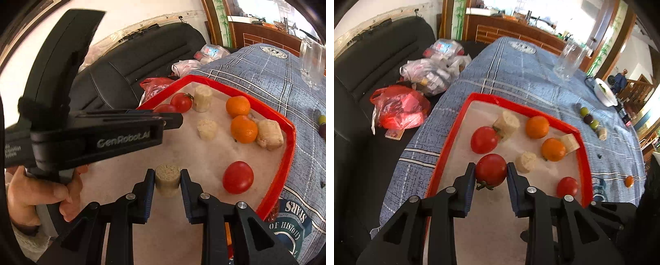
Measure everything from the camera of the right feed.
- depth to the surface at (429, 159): 13.3 cm
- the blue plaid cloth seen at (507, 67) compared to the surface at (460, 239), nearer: The surface at (460, 239)
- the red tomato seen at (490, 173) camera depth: 10.2 cm
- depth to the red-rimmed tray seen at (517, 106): 17.9 cm
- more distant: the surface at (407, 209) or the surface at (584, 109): The surface at (584, 109)
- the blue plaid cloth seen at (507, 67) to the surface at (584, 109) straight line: 23.1 cm
